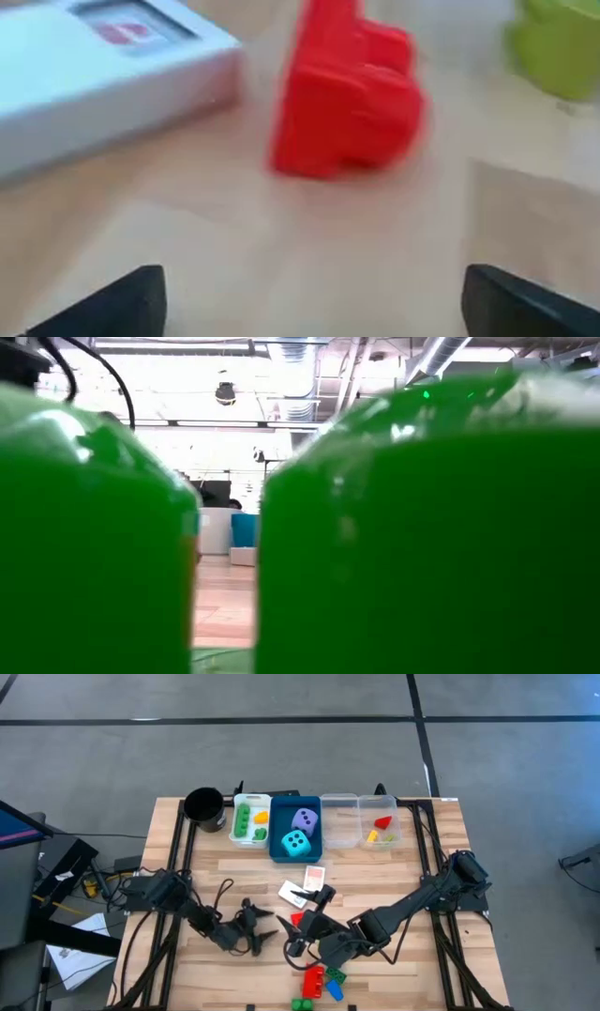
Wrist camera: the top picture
I'm wondering how far the white card pack at x=50, y=73 is from the small red brick at x=346, y=87.
80 millimetres
Let me know the depth of the spot at x=190, y=121.
174 millimetres
What distance separates the small red brick at x=346, y=87 from the camera?
141 millimetres
Which is closer to the camera if you compare the spot at x=449, y=55 and the white card pack at x=50, y=73?
the white card pack at x=50, y=73
